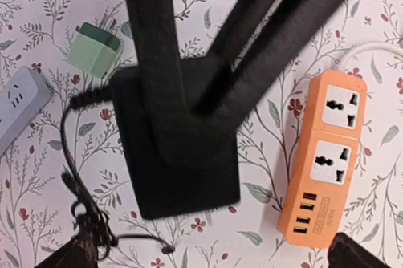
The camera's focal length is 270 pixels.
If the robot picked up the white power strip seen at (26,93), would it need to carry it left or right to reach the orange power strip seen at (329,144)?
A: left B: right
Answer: B: right
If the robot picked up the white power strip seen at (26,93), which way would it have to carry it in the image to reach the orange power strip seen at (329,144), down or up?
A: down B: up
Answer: A: down
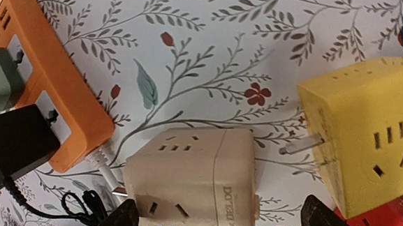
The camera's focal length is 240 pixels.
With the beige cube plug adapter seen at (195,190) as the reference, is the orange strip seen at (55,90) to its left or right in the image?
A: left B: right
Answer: A: left
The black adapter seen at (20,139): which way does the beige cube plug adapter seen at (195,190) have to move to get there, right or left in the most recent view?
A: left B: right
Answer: A: left
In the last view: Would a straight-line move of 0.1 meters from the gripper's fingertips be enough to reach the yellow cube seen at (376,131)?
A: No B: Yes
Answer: B: Yes
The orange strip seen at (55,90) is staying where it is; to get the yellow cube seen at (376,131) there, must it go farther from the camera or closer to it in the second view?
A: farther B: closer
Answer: A: farther
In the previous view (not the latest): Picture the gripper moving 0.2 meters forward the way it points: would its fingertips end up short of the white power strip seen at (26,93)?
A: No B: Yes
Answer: A: No
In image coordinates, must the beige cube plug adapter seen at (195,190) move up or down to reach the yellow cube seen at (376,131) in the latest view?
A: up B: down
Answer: A: up
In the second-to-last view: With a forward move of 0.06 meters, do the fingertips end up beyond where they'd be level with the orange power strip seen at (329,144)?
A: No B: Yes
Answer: A: No
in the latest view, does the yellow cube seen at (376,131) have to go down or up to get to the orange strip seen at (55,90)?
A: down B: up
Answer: B: up
